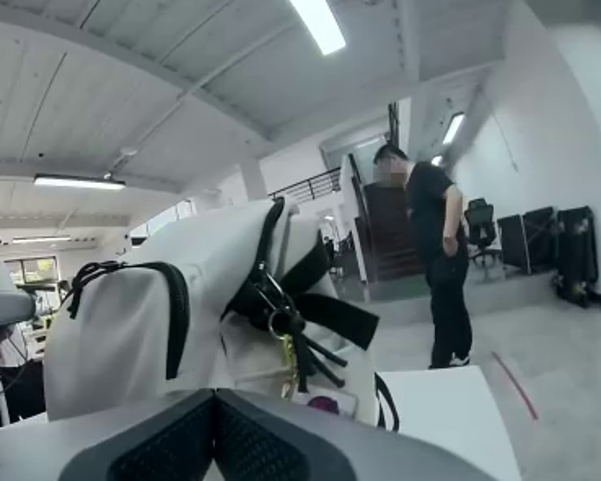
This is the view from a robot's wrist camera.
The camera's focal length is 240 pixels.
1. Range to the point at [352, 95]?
approximately 3.00 meters
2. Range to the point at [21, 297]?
approximately 0.10 meters
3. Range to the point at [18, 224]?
approximately 2.36 meters
